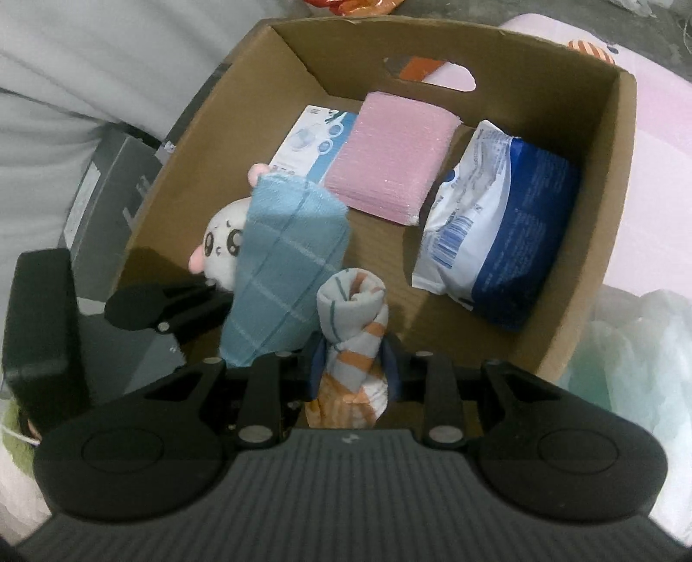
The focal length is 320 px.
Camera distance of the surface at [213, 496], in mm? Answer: Maybe 39 mm.
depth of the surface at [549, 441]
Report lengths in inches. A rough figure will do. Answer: Estimated at 2 in.
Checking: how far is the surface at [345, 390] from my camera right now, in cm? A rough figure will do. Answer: Maybe 13 cm.
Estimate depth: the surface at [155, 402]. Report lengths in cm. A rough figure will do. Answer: It's roughly 6 cm from the lens.
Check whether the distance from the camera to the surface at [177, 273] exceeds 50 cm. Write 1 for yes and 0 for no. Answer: 0
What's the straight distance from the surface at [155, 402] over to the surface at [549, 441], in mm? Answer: About 85 mm.
